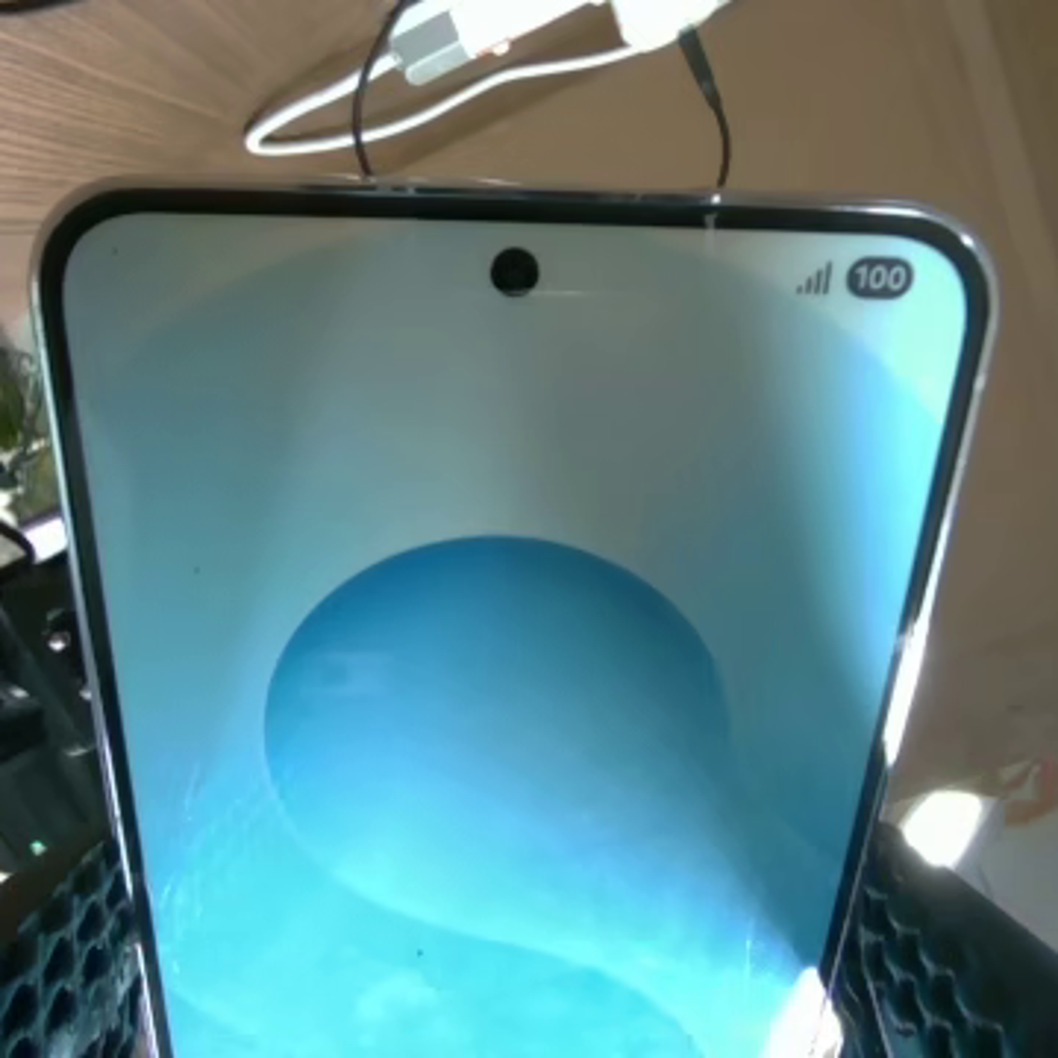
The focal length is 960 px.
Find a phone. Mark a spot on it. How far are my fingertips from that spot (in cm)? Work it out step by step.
Where the fingertips would meet: at (479, 868), depth ≈ 9.5 cm
Phone: at (509, 445), depth ≈ 7.1 cm
Forward = object depth - fingertip depth = 7.1 - 9.5 = -2.4 cm
Right of the fingertips ≈ 0.2 cm
Down from the fingertips ≈ -4.0 cm
Distance = √(forward² + right² + down²) = √((-2.4)² + 0.2² + (-4.0)²) = 4.7 cm
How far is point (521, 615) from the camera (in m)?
0.076
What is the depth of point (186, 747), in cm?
8.0
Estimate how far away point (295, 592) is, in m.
0.075
